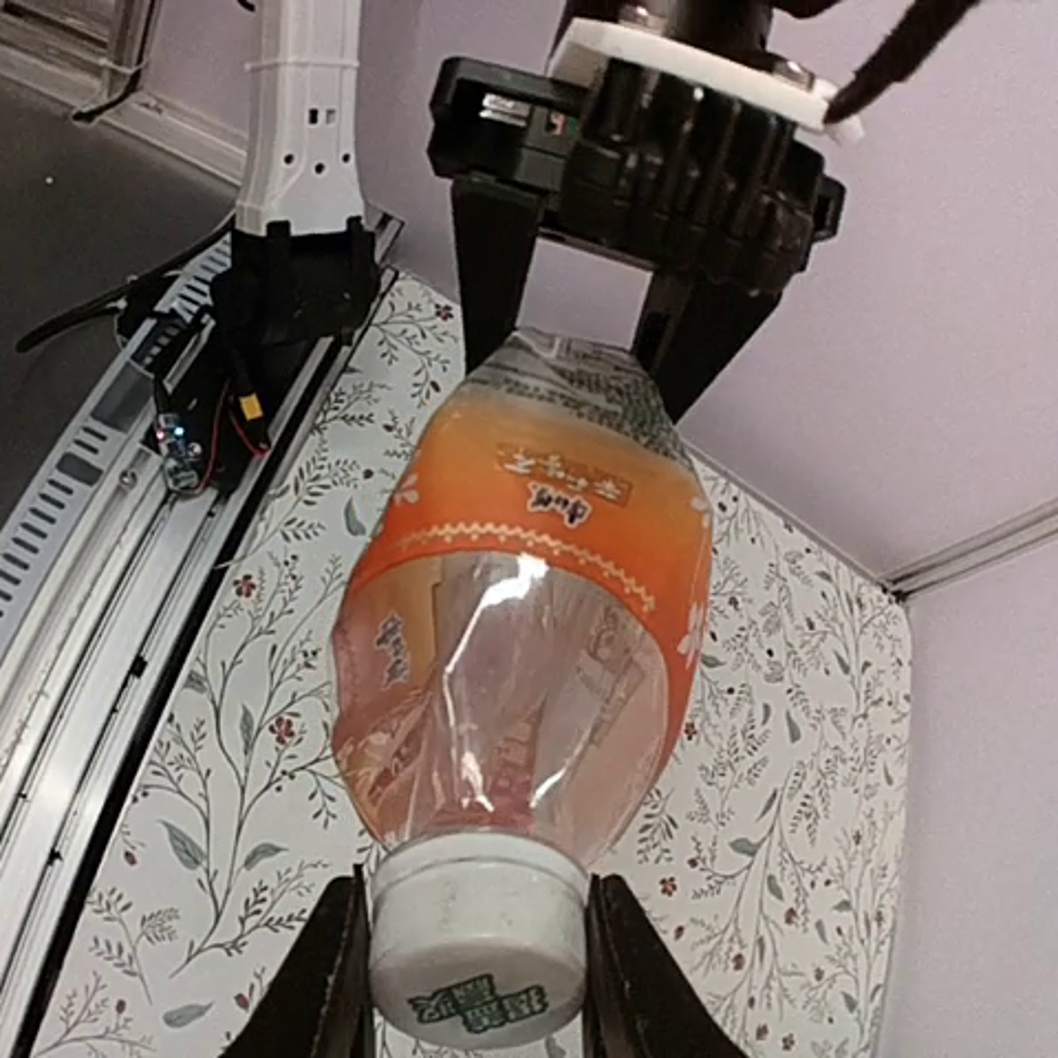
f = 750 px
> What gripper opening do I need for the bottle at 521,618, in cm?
~6.3 centimeters
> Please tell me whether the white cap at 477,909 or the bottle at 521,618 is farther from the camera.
the bottle
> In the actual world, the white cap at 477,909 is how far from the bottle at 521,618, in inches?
~1.8 inches
